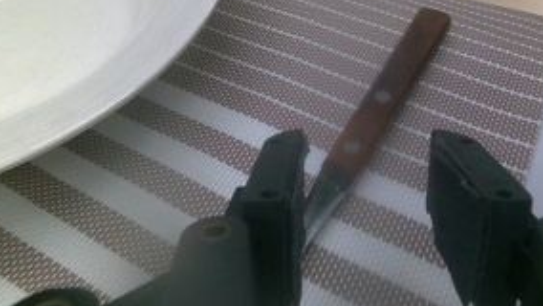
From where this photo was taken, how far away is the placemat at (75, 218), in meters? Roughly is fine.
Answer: 0.14 meters
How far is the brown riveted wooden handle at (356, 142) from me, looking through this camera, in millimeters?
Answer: 150 millimeters
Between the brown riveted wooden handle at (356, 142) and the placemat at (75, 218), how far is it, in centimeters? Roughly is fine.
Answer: 10 centimeters
